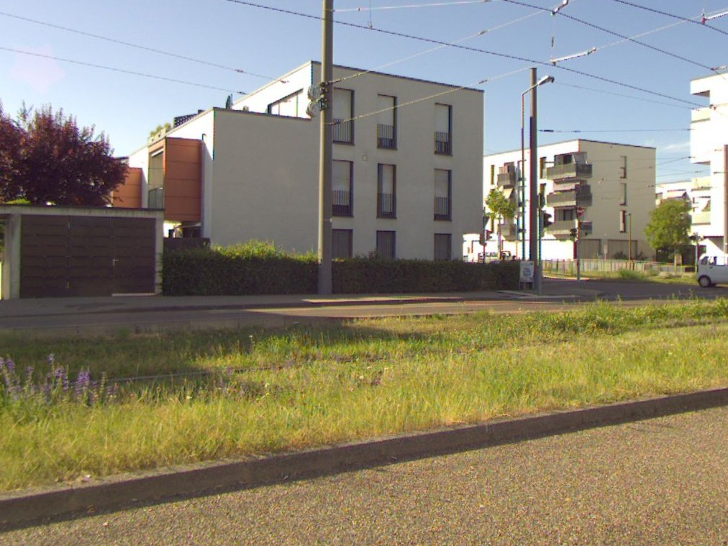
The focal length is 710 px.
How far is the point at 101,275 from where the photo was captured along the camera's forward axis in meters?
21.0

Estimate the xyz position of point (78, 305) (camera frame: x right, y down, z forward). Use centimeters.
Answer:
(-717, 79, 1756)

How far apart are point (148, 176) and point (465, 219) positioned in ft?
47.9

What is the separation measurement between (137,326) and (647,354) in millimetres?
8373

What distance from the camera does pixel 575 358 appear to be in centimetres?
893

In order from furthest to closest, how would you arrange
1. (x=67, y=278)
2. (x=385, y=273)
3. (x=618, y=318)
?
(x=385, y=273), (x=67, y=278), (x=618, y=318)

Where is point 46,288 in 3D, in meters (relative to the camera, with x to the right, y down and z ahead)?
(-9.21, 0.41, 20.22)

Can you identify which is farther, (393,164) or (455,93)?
(455,93)

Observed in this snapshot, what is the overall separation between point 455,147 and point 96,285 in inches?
722

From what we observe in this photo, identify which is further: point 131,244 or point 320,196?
point 320,196

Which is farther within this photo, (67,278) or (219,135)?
(219,135)

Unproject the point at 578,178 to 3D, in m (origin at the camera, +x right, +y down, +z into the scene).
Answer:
(22.43, -9.62, 75.00)

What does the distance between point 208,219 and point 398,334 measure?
16511 millimetres

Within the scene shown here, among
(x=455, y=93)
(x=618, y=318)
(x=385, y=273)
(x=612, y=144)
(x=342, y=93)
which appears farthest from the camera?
(x=612, y=144)

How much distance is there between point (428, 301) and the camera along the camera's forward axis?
19.8 metres

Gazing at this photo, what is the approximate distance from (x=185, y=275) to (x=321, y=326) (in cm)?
1040

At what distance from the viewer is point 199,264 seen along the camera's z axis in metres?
22.4

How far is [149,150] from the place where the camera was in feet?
95.4

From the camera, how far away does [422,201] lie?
3218 centimetres

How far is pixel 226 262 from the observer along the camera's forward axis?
22.8 m

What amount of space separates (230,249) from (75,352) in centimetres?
1387

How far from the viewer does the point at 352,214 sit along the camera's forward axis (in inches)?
1185

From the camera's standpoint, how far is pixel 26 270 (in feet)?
65.5
